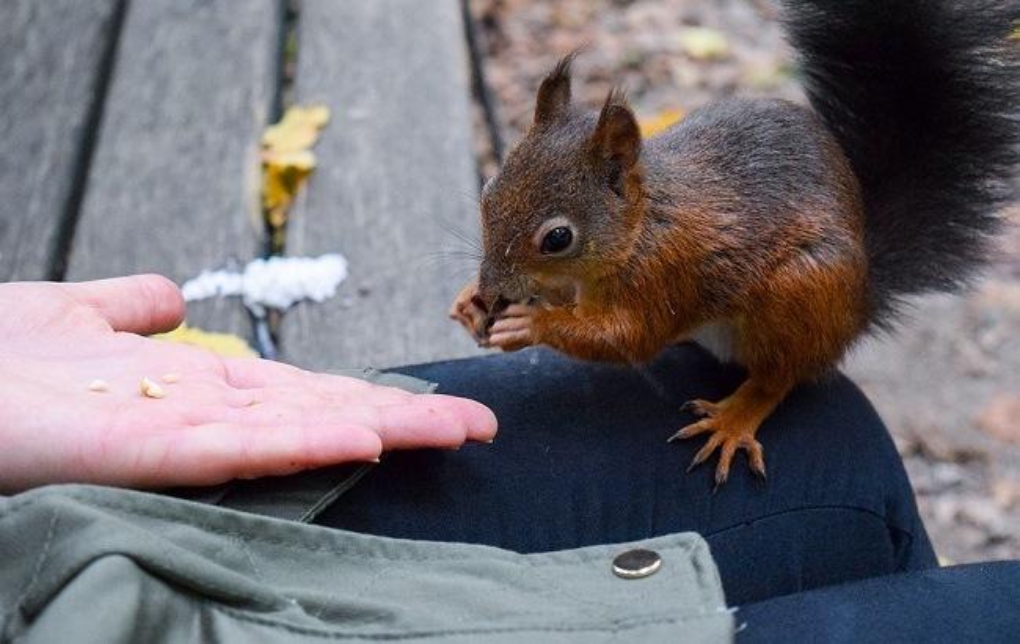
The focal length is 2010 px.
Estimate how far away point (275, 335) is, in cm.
74.3
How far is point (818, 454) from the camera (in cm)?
63.2
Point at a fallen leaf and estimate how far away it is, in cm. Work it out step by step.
Position in the image: (287, 162)
Edges: (273, 247), (305, 106)
Apparent size = sqrt((305 - 273)^2 + (247 - 106)^2) = 145 px
True size: about 5.8 cm
Distance from the camera = focal length * true size / apparent size = 2010 * 5.8 / 145 = 80.4 cm
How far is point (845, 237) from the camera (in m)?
0.691
